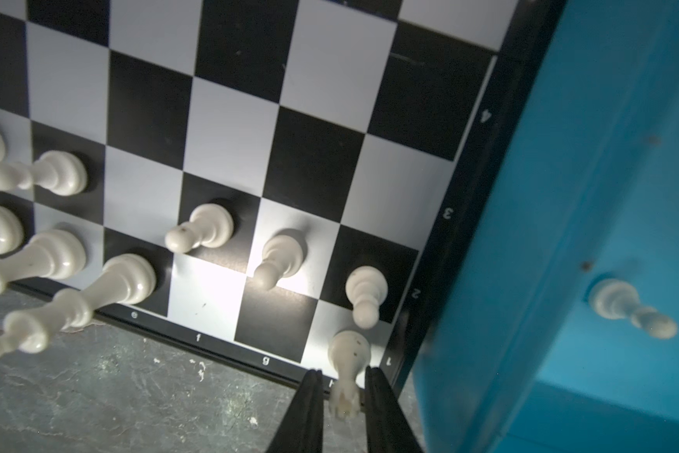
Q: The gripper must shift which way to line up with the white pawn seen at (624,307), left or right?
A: Right
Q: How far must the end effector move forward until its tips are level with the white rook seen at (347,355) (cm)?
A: Approx. 0.9cm
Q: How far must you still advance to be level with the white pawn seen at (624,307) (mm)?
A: Approx. 15mm
